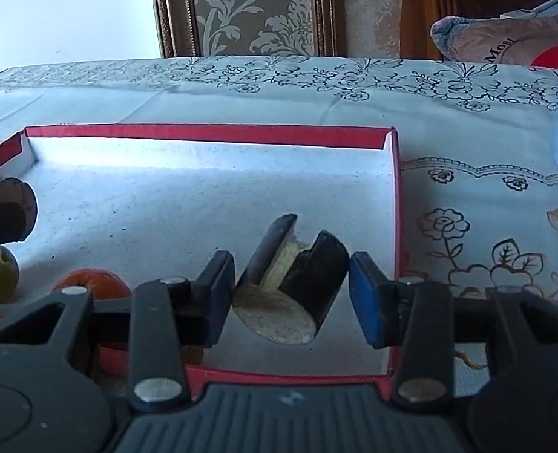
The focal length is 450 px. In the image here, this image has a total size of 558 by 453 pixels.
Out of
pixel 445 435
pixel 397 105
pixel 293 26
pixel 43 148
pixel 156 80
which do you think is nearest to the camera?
pixel 445 435

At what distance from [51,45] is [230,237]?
2.726 ft

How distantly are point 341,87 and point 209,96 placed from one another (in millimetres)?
141

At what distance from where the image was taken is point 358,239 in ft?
0.820

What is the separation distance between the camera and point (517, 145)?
0.321 meters

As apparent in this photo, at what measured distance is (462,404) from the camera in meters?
0.058

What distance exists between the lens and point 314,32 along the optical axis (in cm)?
98.4

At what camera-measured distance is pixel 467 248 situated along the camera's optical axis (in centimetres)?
23.6

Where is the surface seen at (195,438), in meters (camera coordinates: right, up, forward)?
(-0.010, -0.027, 0.052)

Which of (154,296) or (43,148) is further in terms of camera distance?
(43,148)

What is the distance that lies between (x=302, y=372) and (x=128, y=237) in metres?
0.145

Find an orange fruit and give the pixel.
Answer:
(92,281)

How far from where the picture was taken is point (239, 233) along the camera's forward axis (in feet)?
0.866

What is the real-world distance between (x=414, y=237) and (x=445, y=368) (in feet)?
0.631

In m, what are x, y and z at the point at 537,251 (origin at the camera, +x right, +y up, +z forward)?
(0.143, -0.019, 0.223)

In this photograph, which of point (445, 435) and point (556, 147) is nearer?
point (445, 435)

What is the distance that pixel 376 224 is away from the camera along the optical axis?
0.259 meters

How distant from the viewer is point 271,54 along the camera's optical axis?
97.5 centimetres
